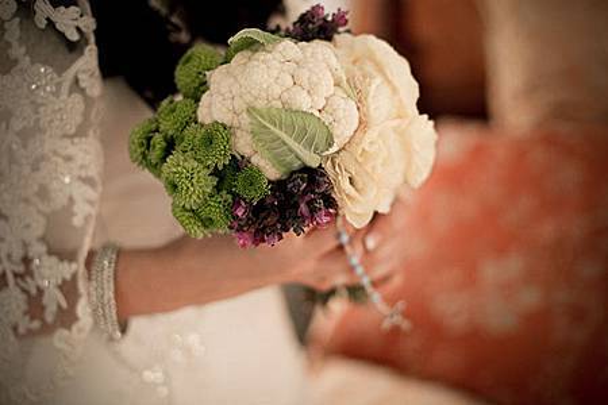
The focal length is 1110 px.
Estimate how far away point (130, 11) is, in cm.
94.6
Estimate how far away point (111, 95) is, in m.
0.98
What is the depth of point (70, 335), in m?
0.88
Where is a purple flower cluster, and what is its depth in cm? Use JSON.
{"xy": [285, 209], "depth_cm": 79.3}
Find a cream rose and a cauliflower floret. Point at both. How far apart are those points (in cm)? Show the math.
Cream rose: at (378, 131), depth ≈ 81.6 cm
Cauliflower floret: at (280, 91), depth ≈ 78.7 cm
Gap across the image ≈ 7.7 cm
Depth gap = 81.6 − 78.7 = 2.9 cm
Total distance = √(gap across the image² + depth gap²) = √(7.7² + 2.9²) = 8.2 cm
